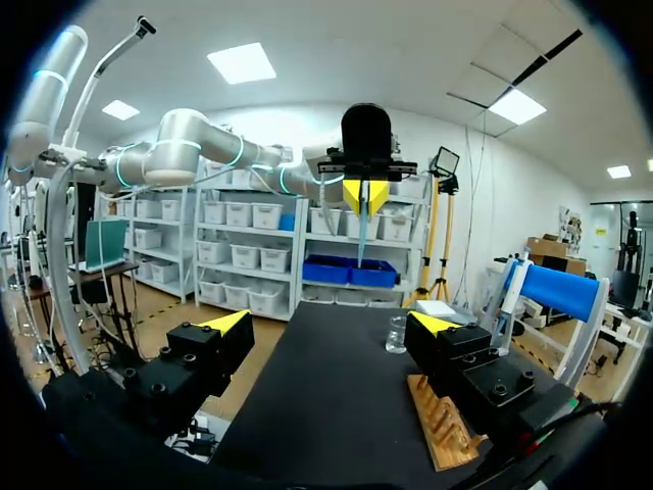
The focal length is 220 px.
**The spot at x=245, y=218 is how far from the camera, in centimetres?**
200.0 centimetres

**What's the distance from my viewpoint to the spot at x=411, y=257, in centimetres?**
232.9 centimetres

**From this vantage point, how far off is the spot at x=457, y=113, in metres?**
2.054 metres

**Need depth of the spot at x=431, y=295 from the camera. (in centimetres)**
233.2 centimetres

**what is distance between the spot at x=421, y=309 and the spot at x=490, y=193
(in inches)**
104.4 inches

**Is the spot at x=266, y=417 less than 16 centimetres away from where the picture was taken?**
No

